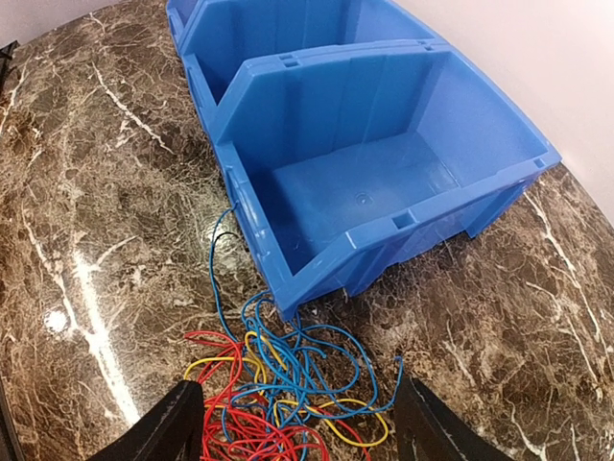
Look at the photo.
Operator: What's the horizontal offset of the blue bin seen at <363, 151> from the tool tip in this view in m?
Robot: right by 0.065m
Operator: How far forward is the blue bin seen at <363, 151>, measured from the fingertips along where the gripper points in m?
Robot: roughly 0.265m
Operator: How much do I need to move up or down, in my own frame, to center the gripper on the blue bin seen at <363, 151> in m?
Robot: up by 0.021m
